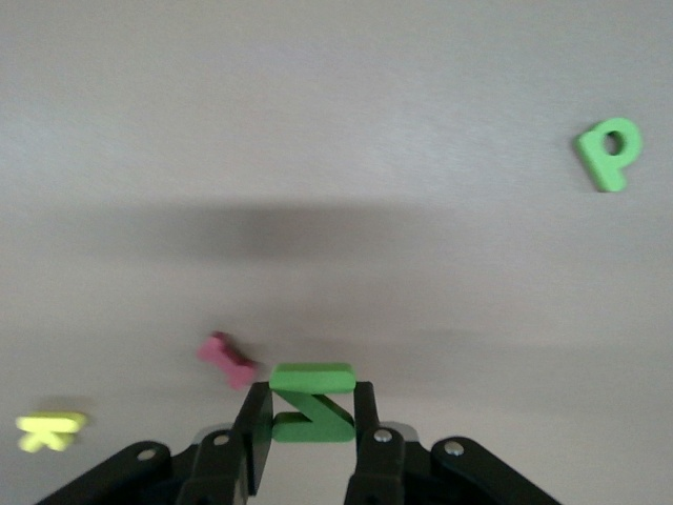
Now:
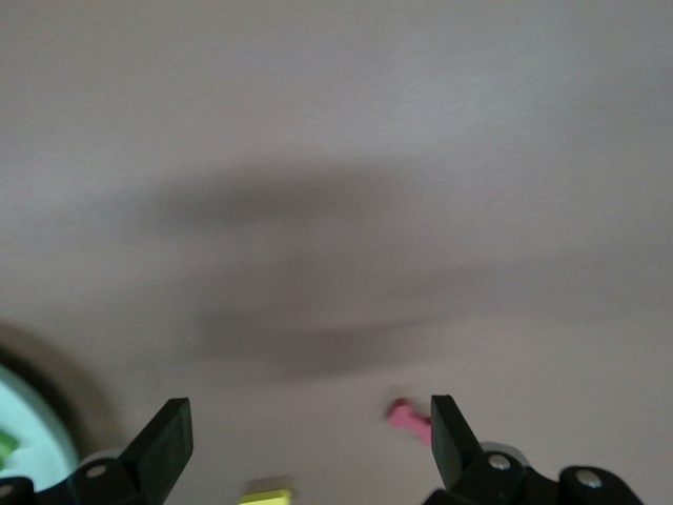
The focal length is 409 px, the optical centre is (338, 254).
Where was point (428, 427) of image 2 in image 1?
[241, 368]
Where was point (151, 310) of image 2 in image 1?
out of view
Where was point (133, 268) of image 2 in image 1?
out of view
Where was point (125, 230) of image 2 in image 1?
out of view
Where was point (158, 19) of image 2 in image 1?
out of view
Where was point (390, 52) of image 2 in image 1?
out of view
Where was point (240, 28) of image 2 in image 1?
out of view
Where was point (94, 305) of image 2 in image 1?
out of view
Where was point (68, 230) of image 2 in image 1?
out of view
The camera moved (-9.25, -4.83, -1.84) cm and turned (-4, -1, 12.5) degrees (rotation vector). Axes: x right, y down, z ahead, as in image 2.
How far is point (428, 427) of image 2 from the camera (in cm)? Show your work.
In image 1: (241, 368)
Lens distortion: small
Corrected for the turn = (241, 368) rotated by (4, 1, -12.5) degrees = (273, 355)
Shift in x = 273 - 428 = -155 px
Pixels from centre = 273 - 338 = -65 px
Depth = (focal length * move right - pixels from centre * move ahead) / shift = (409 * (-9.25) - (-65) * (-1.84)) / (-155) = (-3783.25 - 119.6) / (-155) = -3902.85 / (-155) = 25.2 cm
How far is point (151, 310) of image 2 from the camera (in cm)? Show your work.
In image 1: out of view, so can't triangulate
Depth by eye ~ 24.0 cm
